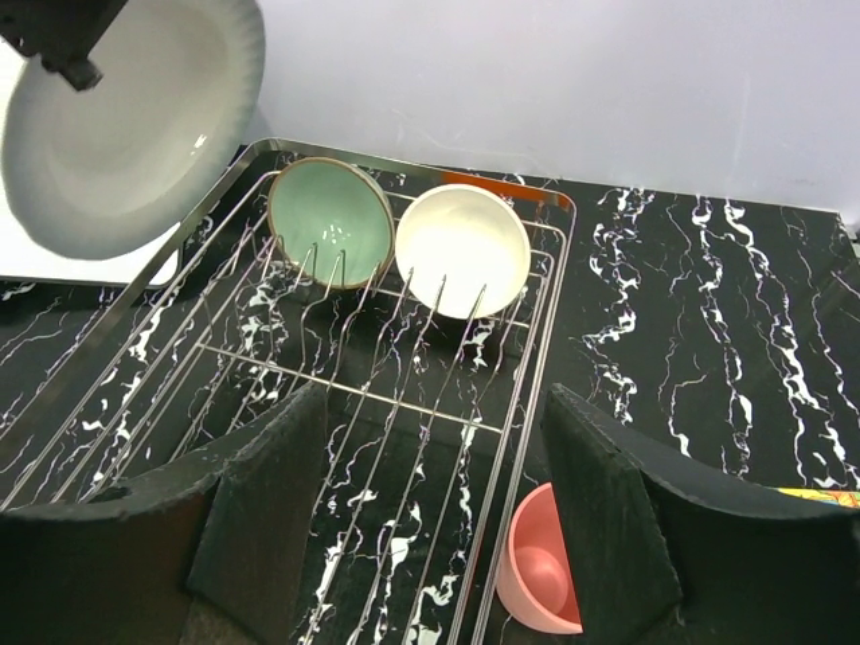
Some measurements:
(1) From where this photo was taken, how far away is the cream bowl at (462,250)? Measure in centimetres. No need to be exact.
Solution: It's 46 cm away.
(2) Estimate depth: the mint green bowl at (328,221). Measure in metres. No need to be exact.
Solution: That's 0.48 m.
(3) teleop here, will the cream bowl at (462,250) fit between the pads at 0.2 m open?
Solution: yes
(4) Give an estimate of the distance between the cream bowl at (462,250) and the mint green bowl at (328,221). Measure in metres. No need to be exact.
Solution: About 0.13 m.
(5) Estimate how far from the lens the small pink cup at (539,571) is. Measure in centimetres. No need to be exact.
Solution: The camera is 38 cm from the small pink cup at (539,571).
